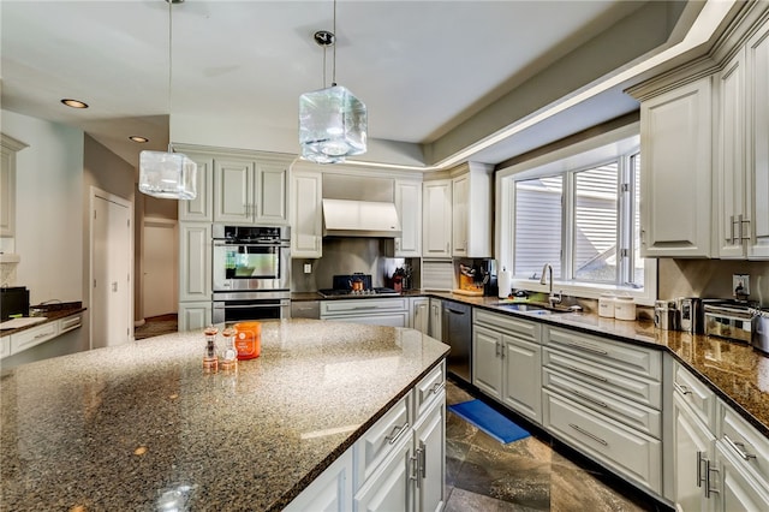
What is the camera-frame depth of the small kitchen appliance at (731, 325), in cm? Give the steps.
Edges: (703, 320), (753, 320)
Real size across the view ≈ 26.2 cm
Size in pixels = 753 - 703 = 50 px
Focal length ≈ 360 px
Distance = focal length * real size / size in pixels = 360 * 26.2 / 50 = 188.6 cm
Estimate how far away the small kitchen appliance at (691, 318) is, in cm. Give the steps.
Edges: (692, 297), (692, 334)
Real size across the view ≈ 21.7 cm
Size in pixels = 334 - 297 = 37 px
Distance = focal length * real size / size in pixels = 360 * 21.7 / 37 = 211.1 cm
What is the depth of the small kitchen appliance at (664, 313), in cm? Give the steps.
Edges: (665, 300), (665, 330)
Real size across the view ≈ 18.0 cm
Size in pixels = 330 - 300 = 30 px
Distance = focal length * real size / size in pixels = 360 * 18.0 / 30 = 216.0 cm
